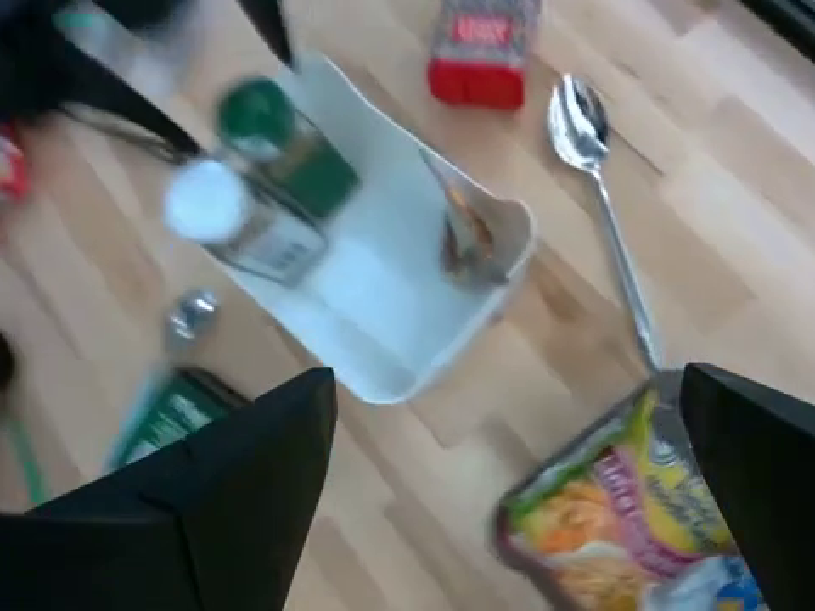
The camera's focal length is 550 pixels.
Input: Would the green-lidded spice jar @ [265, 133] sit on the right once the photo is rotated through 180 degrees?
Output: yes
Input: With the camera held level facing north, which way from centre lies the green-lidded spice jar, west or east?
Output: west
